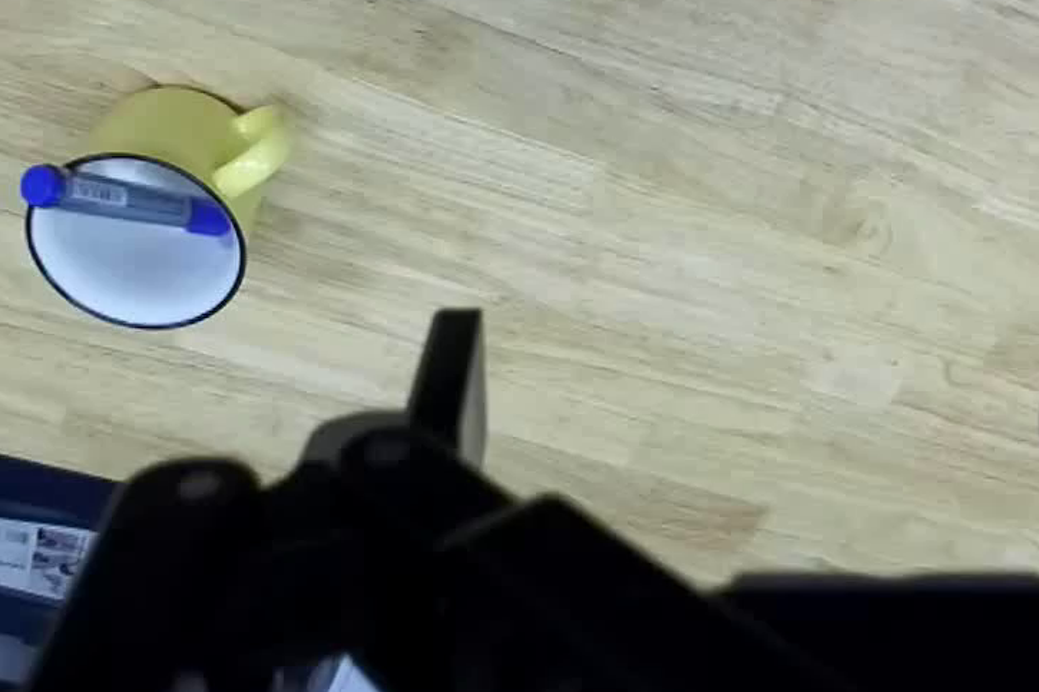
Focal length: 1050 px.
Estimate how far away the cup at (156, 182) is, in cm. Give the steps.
Actual size ≈ 12.0 cm
Opposite edges: (107, 319), (191, 87)
Apparent size = √((191 - 107)² + (319 - 87)²) = 247 px
Distance from the camera = focal length · actual size / apparent size = 1050 · 12.0 / 247 = 51.0 cm
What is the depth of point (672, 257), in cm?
60.7
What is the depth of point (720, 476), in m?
0.70
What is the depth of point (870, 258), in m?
0.61
